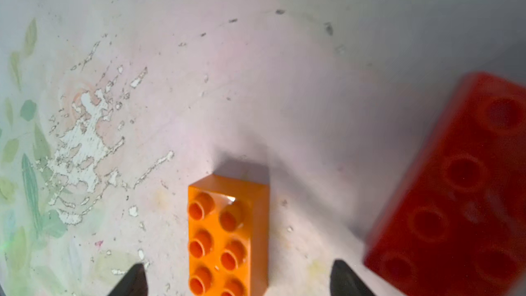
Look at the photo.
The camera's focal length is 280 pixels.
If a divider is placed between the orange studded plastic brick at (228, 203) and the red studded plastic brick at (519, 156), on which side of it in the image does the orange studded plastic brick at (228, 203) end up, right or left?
left
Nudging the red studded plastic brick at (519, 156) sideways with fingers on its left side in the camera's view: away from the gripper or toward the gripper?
away from the gripper
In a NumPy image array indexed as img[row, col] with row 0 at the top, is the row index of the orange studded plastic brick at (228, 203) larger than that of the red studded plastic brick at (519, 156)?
yes
